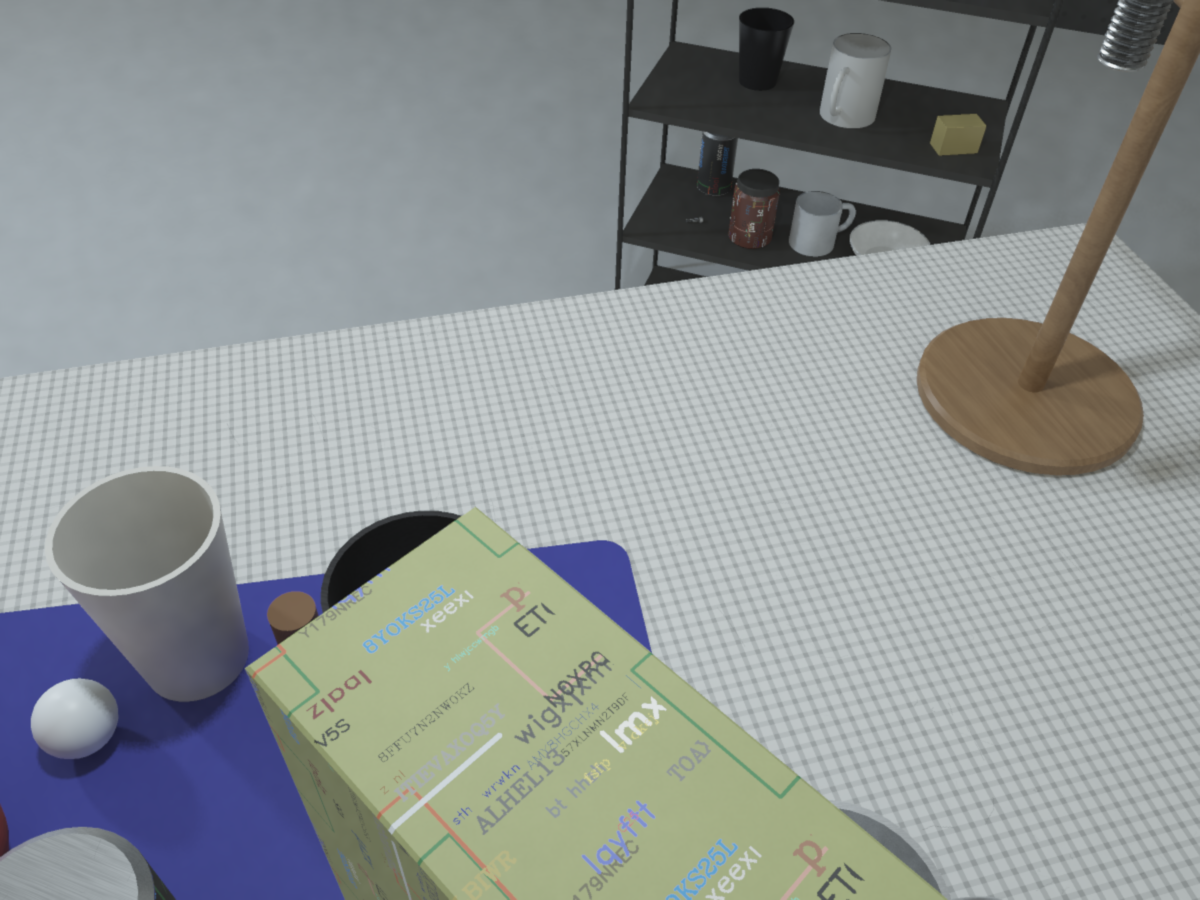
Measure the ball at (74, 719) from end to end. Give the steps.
Actual size ≈ 3.6 cm
Endpoints: (74, 679), (74, 758)
Size in pixels = 758 − 679 = 79 px
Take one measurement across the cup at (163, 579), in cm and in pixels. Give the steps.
Actual size ≈ 7.1 cm
Endpoints: (104, 631), (224, 527)
Size in pixels = √((224 − 104)² + (631 − 527)²) = 159 px
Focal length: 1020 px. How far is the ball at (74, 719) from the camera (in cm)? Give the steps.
Distance from the camera = focal length × actual size / size in pixels = 1020 × 3.6 / 79 = 46.5 cm
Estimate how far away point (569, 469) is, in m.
0.636
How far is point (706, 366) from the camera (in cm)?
70.6
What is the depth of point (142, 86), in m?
2.666
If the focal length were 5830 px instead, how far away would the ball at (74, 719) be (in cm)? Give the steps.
Distance from the camera = focal length × actual size / size in pixels = 5830 × 3.6 / 79 = 265.7 cm
